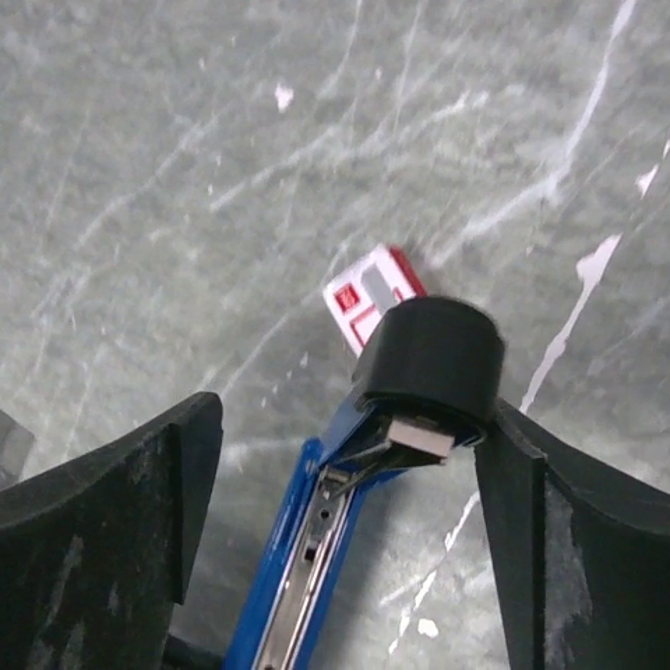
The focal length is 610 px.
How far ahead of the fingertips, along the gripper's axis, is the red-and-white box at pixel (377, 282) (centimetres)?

10.2

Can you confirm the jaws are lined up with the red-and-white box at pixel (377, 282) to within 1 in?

No

